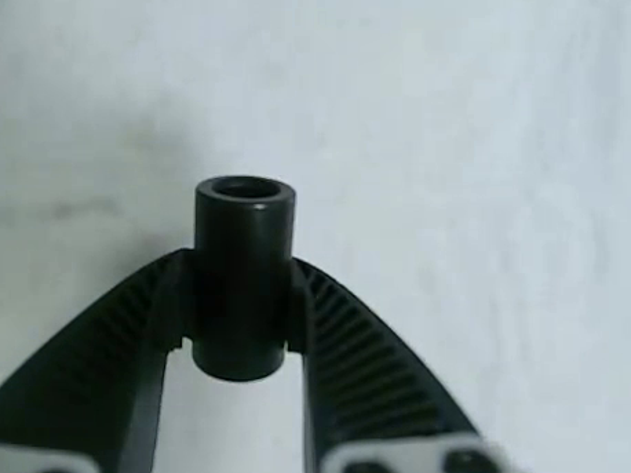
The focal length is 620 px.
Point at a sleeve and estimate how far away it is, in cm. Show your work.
Pixel: (244, 219)
Opposite edges: (238, 381), (247, 177)
Apparent size = sqrt((247 - 238)**2 + (381 - 177)**2) = 204 px
Physical size ~ 4.3 cm
Distance from the camera = focal length * physical size / apparent size = 620 * 4.3 / 204 = 13.1 cm
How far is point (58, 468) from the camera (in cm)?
7.4
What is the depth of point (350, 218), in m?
0.156
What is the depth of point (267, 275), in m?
0.124
